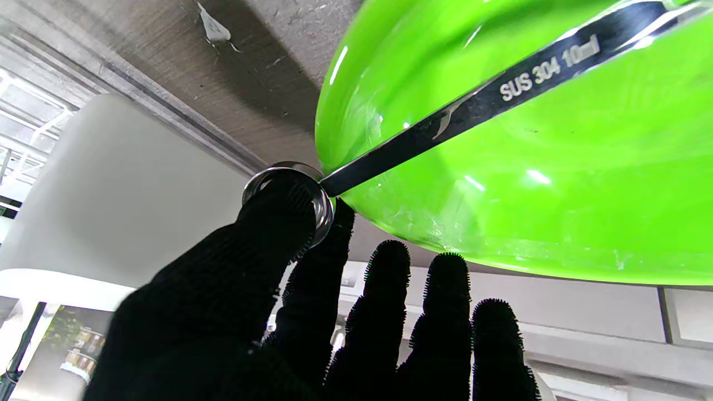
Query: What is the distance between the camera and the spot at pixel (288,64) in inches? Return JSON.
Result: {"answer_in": 5.3}
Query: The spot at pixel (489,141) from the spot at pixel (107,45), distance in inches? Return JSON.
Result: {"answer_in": 7.4}
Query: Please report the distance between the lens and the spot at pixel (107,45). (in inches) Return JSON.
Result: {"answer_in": 5.8}
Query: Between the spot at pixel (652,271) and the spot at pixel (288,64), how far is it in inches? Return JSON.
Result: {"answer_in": 7.2}
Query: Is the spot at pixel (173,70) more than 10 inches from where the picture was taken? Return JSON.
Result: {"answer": false}
